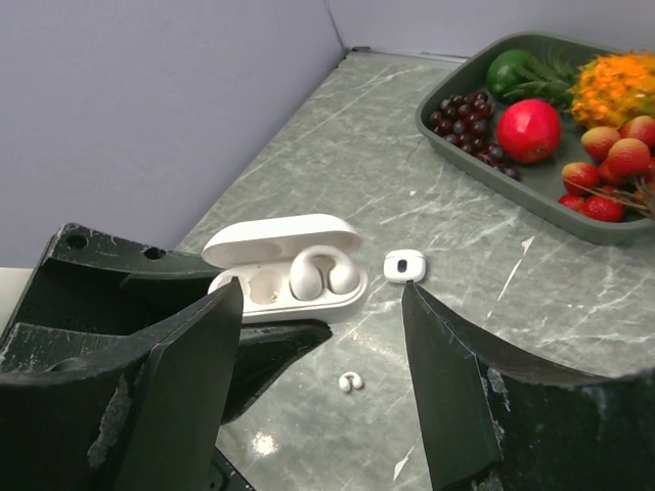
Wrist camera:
how far forward along the gripper's pointing direction is the white charging case at pixel (x=256, y=251) relative to the finger tips
No need to be exact.
~2 cm

How distant is the tiny white earbud at pixel (x=351, y=381) from the gripper fingertips? No need to be exact.
~36 cm

can u tell if the white charging case at pixel (x=256, y=251) is left or right of gripper
left

